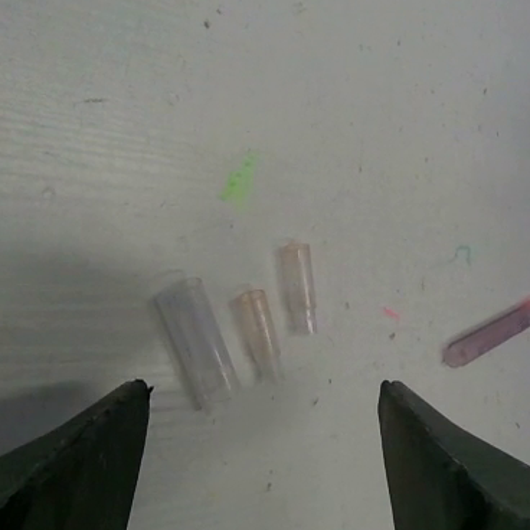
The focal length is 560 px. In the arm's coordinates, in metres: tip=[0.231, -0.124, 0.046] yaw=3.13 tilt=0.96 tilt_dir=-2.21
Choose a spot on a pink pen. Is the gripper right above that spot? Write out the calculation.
Pink pen: pixel (501, 330)
Where the gripper would land: (187, 356)
Error right in the picture ≈ 0.186 m
Error up in the picture ≈ -0.013 m (as if seen from straight overhead; perspective puts the point's pixel above the landing spot)
Picture right, in the arm's axes = (cos(yaw), sin(yaw)) = (cos(3.13), sin(3.13)) = (-1.000, 0.012)
Picture up, in the arm's axes = (-sin(yaw), cos(yaw)) = (-0.012, -1.000)
Move = error right * picture right + error up * picture up = 0.186 * (-1.000, 0.012) + (-0.013) * (-0.012, -1.000) = (-0.186, 0.015) m
New position = tip + move = (0.231, -0.124) + (-0.186, 0.015) = (0.045, -0.109) m
Length of the move = sqrt((-0.186)^2 + 0.015^2) = 0.187 m
Lined up (within 0.02 m)? 0.187 >= 0.02, so no
